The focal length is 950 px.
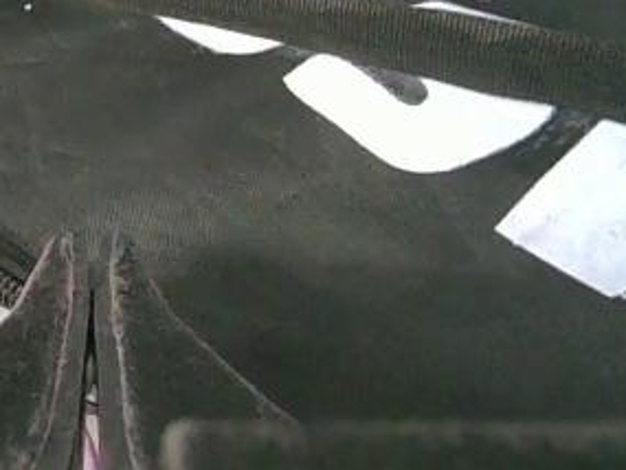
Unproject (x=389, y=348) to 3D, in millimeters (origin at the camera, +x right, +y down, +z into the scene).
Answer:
(11, 18, 164)

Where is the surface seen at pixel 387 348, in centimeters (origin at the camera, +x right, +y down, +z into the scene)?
(1.1, 1.8, 16.4)

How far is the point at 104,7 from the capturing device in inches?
7.85

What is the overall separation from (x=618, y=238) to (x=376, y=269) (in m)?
0.041

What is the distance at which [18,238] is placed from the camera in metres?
0.172

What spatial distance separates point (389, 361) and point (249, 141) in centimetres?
5.1

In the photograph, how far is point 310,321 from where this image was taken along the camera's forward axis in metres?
0.166

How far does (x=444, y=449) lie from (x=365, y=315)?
0.132 m

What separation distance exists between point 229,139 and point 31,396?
0.111m

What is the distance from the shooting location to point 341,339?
165 mm

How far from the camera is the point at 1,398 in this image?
0.080 m

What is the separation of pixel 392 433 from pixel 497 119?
6.33 inches

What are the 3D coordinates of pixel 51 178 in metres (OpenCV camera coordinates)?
(-0.051, -0.011, 0.180)

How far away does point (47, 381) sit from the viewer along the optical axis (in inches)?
3.34

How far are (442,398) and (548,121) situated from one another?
61 mm

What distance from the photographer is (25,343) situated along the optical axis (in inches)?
3.67

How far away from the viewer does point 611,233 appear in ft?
0.581

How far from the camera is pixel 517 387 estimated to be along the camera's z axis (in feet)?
0.533
